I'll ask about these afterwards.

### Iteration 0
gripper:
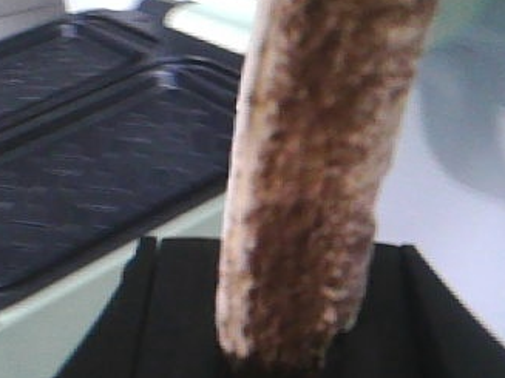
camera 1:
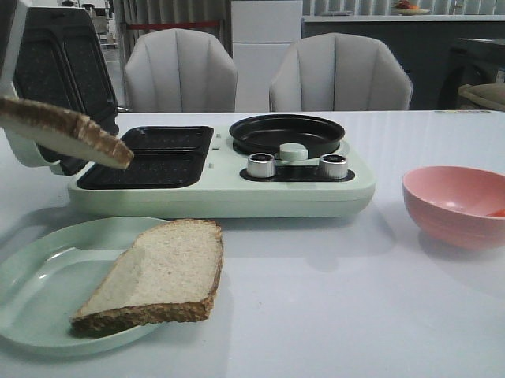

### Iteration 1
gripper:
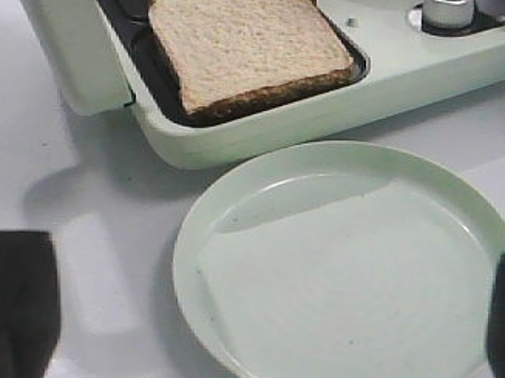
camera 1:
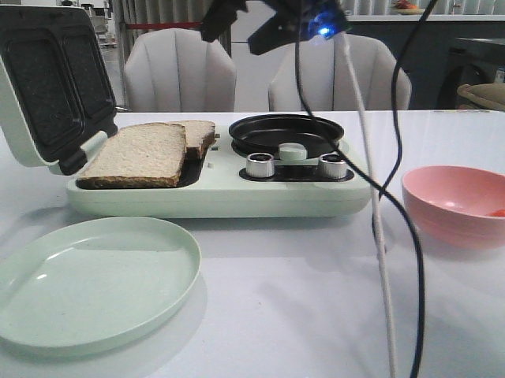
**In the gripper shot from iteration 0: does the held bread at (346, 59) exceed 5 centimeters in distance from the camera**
Yes.

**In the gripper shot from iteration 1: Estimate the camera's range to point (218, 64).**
45.0 centimeters.

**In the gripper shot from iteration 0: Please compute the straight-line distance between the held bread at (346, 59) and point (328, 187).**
1.5 centimeters.

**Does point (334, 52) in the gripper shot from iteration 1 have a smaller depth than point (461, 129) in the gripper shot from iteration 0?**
No.

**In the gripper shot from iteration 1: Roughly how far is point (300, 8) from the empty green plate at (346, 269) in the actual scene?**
17.3 centimeters.

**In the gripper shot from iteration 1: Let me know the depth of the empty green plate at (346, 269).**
42.2 centimeters.

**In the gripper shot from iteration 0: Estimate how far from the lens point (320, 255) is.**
8.5 centimeters.

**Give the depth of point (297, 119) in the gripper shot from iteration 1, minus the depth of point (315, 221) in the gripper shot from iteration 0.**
36.9 centimeters.

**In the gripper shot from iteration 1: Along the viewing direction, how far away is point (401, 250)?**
42.9 centimeters.

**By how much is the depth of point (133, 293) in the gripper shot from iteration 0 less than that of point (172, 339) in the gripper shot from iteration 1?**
29.9 centimeters.

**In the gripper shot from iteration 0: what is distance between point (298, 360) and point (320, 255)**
1.5 centimeters.

